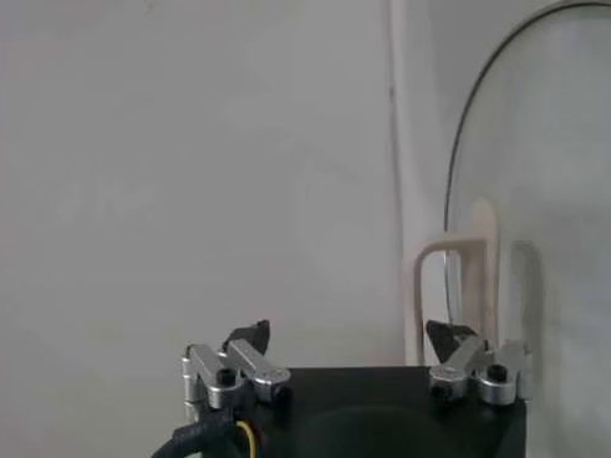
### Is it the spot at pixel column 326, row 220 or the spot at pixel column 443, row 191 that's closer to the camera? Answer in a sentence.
The nearer one is the spot at pixel column 443, row 191.

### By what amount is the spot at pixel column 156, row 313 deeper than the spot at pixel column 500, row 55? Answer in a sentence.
The gap is 14.8 in.

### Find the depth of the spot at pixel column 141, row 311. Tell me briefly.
Somewhere near 23.6 in.

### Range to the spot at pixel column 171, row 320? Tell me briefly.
Approximately 23.7 in.

